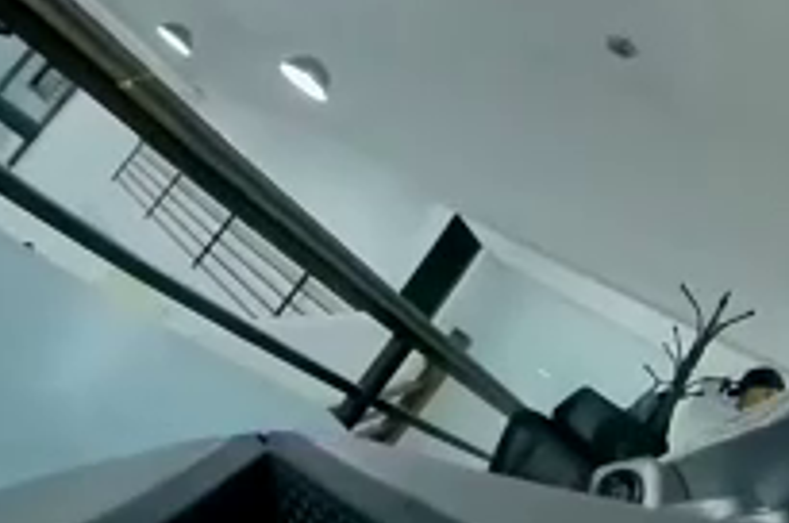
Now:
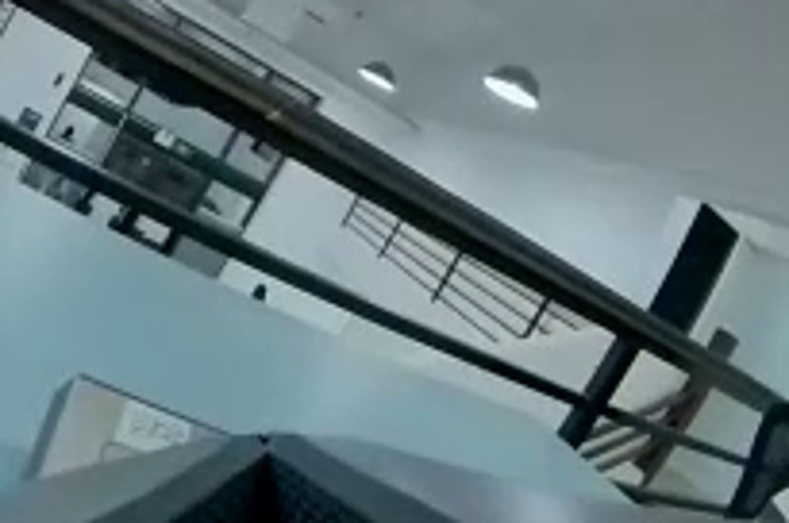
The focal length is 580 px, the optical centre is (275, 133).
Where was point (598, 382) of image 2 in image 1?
[374, 372]
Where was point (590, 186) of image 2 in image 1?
[357, 181]
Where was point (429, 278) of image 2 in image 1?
[192, 243]
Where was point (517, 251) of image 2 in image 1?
[323, 248]
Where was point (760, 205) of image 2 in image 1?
[512, 228]
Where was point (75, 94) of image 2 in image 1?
out of view
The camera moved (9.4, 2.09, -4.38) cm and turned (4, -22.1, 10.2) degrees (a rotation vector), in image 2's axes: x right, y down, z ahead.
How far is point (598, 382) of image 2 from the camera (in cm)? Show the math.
In image 1: (374, 372)
Lens distortion: too large to triangulate
Estimated depth ≈ 112.8 cm
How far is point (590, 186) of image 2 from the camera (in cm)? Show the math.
In image 1: (357, 181)
Lens distortion: too large to triangulate
Estimated depth ≈ 532.0 cm
